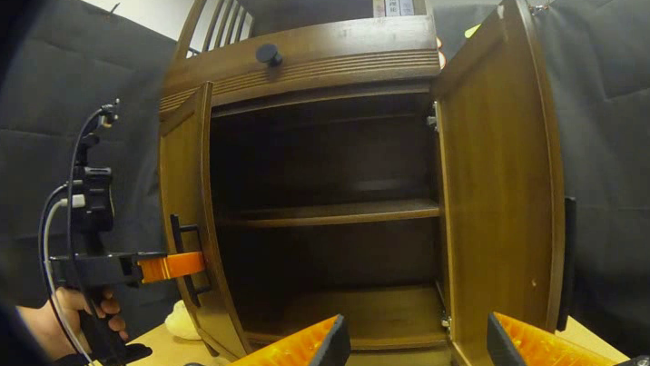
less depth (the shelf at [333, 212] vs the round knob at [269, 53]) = the round knob
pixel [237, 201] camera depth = 850 millimetres
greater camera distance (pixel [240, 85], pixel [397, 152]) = pixel [397, 152]
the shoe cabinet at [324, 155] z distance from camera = 846 millimetres
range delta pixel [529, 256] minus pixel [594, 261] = -454 millimetres
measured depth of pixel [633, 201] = 482 millimetres
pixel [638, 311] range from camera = 382 millimetres
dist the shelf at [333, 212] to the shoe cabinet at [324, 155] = 354 millimetres
